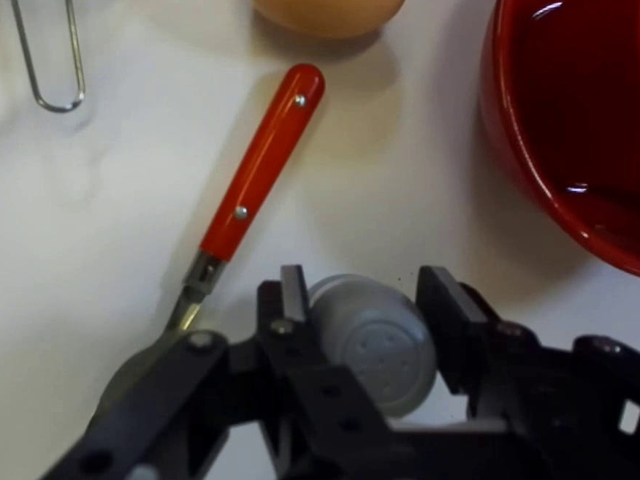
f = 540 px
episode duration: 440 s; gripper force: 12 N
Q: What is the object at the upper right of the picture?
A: It is a shiny red bowl.
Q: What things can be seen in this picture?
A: There is a red bowl, a red-handled utensil, a brown egg-like object, a metal wire loop, a grey shaker-like object with holes in its top, and a black gripper on a white surface.
Q: Relative to the camera, is pixel [349, 172] farther off than the point at pixel [382, 355]? Return a boolean.
A: true
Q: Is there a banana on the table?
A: No, there is no banana in view.
Q: By how much does the camera's distance to the point at pixel [262, 162] exceed its distance to pixel [191, 387]? (in centimetres)
A: 11.7 cm
Q: what is distance of pixel [502, 235] to the camera
(in centimetres)
A: 26.0 cm
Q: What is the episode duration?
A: 440 s
